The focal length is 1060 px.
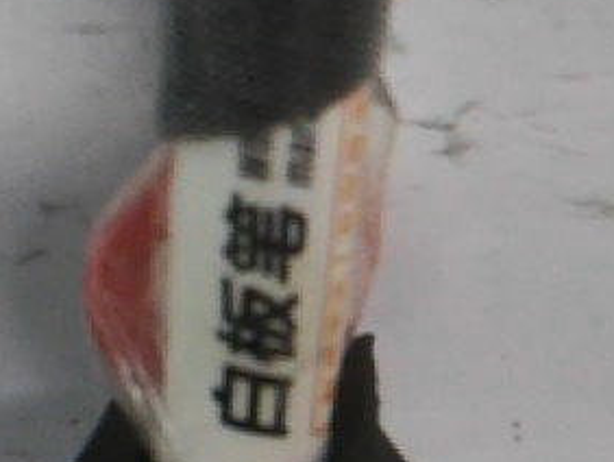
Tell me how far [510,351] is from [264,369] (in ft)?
0.15

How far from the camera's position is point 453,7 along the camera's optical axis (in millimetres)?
105

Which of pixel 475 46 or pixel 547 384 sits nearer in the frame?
pixel 475 46

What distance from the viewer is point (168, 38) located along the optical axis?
87mm

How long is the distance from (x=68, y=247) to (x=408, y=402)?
46mm

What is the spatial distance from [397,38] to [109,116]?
3.1 centimetres

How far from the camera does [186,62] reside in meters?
0.09

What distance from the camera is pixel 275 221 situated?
88 millimetres

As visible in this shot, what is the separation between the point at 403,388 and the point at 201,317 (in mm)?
46

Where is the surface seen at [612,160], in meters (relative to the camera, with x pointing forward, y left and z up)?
(0.114, -0.032, 0.007)

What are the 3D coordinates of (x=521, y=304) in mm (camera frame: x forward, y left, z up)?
(124, -24, -8)

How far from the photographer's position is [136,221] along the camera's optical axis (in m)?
0.10

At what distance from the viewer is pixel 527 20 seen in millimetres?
106

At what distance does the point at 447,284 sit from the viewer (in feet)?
0.40

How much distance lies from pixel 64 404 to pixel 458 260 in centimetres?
5.4

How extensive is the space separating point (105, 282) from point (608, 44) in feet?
0.18

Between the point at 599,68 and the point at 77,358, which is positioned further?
the point at 77,358

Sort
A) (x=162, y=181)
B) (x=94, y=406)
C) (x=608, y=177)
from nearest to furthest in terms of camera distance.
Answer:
(x=162, y=181)
(x=608, y=177)
(x=94, y=406)

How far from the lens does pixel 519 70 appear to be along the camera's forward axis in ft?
0.36

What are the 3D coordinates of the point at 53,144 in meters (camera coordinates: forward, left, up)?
(0.115, 0.028, 0.009)

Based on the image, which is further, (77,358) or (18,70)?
(77,358)

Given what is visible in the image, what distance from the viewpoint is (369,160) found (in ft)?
0.31

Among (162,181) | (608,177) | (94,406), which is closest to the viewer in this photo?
(162,181)
